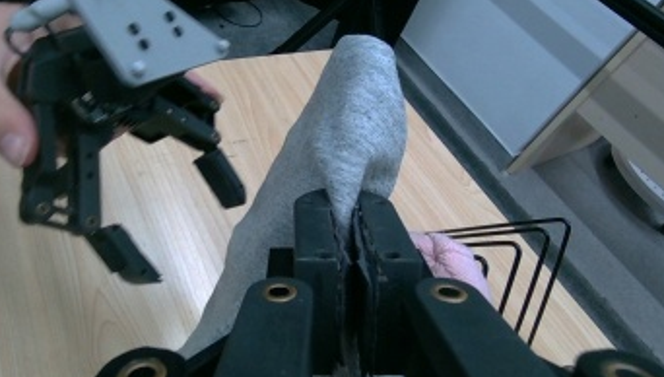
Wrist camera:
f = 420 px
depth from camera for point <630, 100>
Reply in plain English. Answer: The distance from the camera to point <630, 100> is 1249 millimeters.
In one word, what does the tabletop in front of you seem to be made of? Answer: Wood
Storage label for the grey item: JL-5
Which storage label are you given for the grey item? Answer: JL-5
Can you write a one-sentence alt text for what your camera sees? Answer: A black gripper pinches a piece of grey fabric above a table, with a second gripper held by hand at the left.
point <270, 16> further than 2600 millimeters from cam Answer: no
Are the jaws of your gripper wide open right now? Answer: No, they're closed.
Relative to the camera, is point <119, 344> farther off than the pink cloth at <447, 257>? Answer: yes
